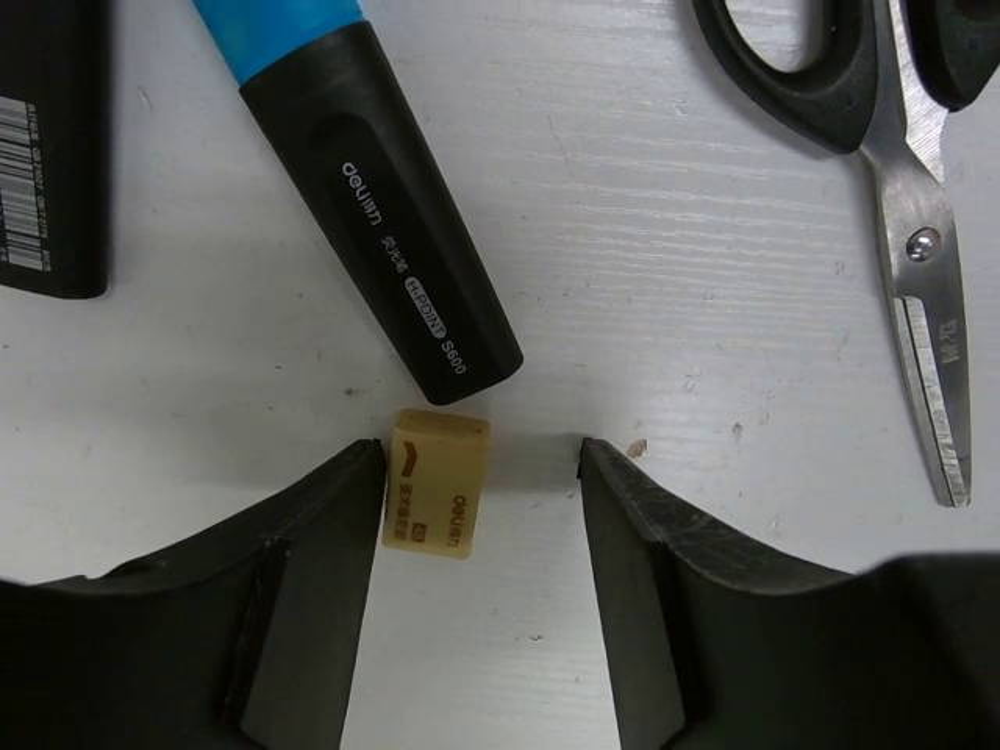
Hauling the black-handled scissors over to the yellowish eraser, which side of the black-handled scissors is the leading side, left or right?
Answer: left
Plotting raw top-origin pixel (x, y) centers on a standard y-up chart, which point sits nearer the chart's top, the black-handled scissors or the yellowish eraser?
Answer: the yellowish eraser
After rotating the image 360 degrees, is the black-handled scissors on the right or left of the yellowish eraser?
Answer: right
